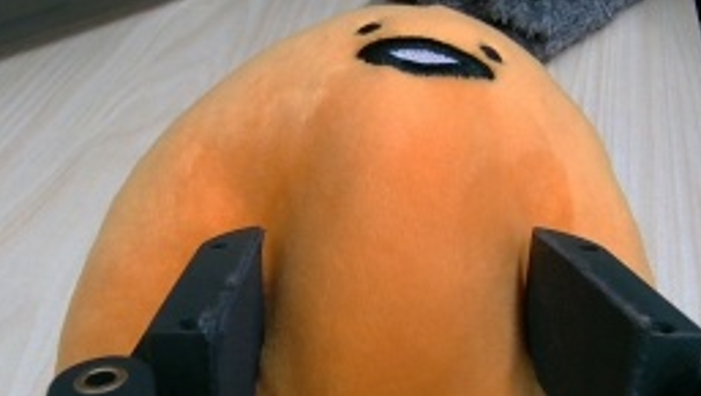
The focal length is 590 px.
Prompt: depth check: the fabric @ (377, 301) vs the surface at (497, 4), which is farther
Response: It's the surface at (497, 4).

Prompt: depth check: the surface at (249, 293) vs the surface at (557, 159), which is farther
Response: The surface at (557, 159), it's more distant.

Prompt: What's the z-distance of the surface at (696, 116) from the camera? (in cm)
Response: About 26.4 cm from the camera.

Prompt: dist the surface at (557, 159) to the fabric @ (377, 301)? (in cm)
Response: It comes to 4.8 cm.

